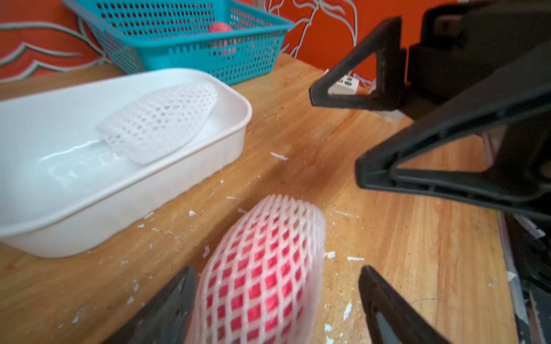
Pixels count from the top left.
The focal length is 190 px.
Which direction, right or left, takes the gripper farther from the white tray at <60, 198>?
Answer:
Right.
To move toward the teal basket at <142, 46>, should the gripper go up or down in the image?
Answer:
Up.
If the camera stays put, does the teal basket at <142, 46> need to go right or left to end up horizontally centred?
Answer:
Right.
